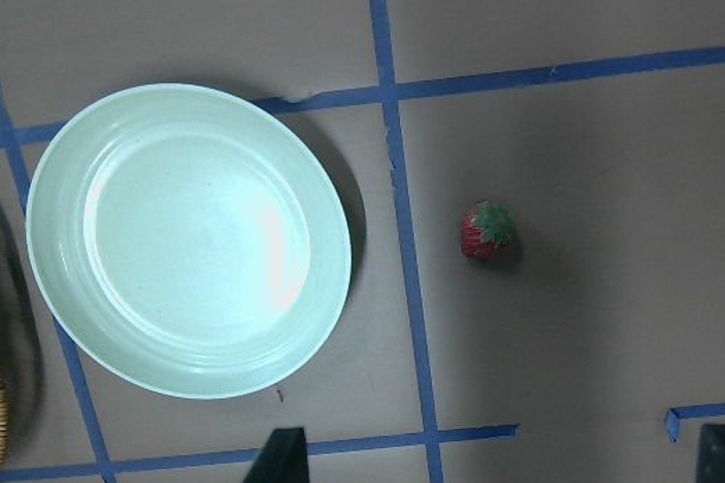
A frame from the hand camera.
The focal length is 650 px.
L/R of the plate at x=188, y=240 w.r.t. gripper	left
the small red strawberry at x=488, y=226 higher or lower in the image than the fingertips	higher
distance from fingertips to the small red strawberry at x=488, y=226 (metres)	0.238
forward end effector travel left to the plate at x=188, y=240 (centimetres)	25.7
